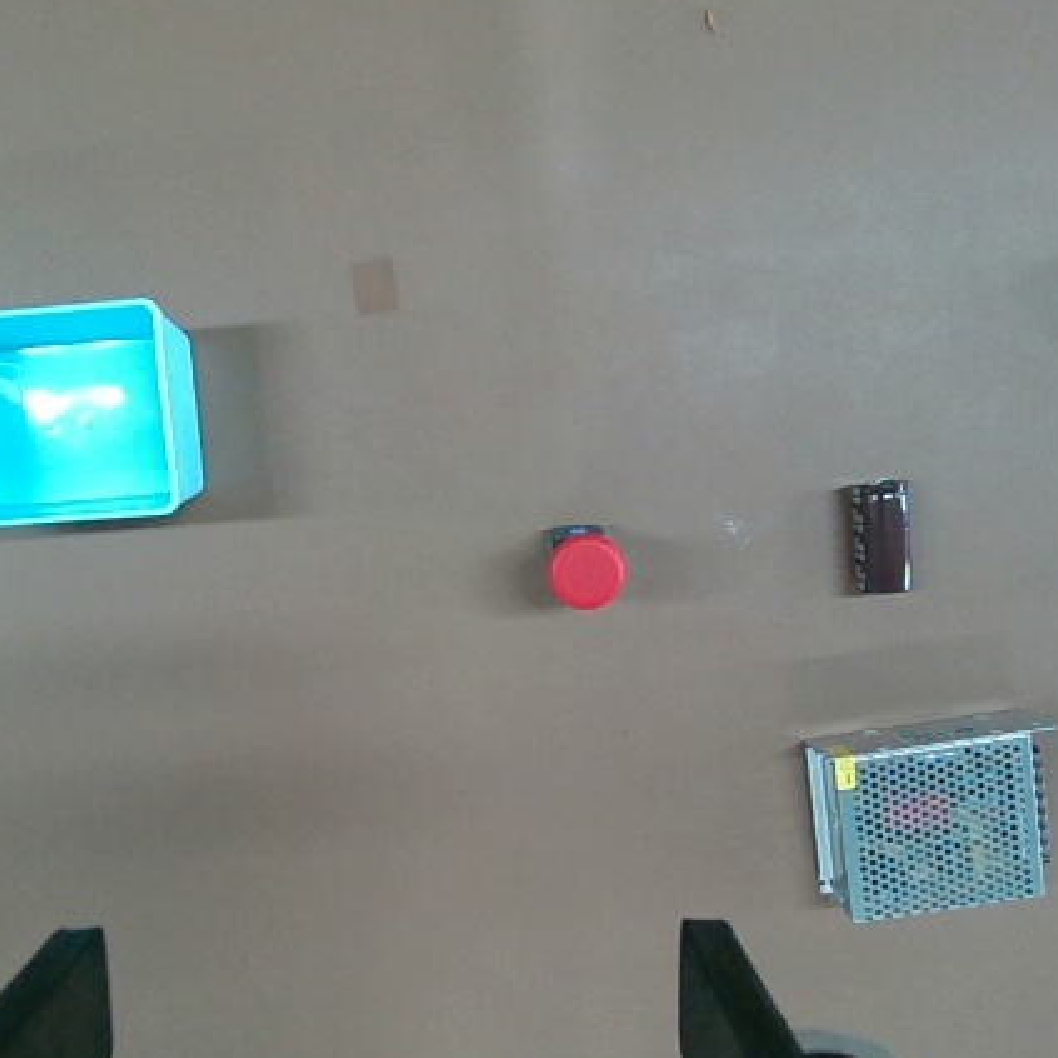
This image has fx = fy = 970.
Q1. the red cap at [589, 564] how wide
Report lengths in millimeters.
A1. The red cap at [589, 564]: about 36 mm.

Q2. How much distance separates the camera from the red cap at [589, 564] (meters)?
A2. The camera is 0.488 m from the red cap at [589, 564].

